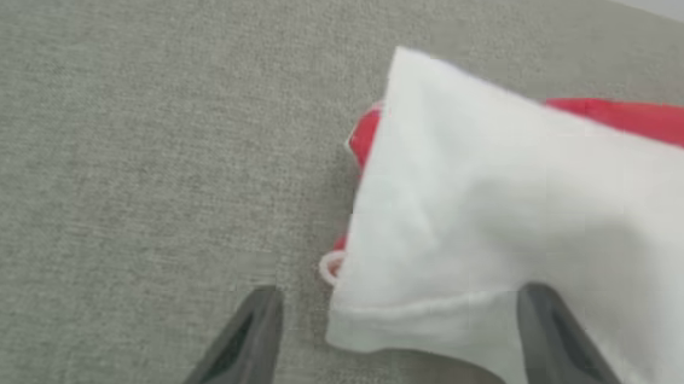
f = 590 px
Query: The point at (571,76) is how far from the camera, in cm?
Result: Approximately 24 centimetres
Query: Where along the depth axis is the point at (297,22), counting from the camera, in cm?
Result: Approximately 22 centimetres
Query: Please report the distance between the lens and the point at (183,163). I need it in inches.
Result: Approximately 6 inches
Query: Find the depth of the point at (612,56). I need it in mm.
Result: Approximately 263 millimetres
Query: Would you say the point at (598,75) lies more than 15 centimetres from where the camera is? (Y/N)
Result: Y
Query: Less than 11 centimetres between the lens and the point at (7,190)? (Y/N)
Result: N
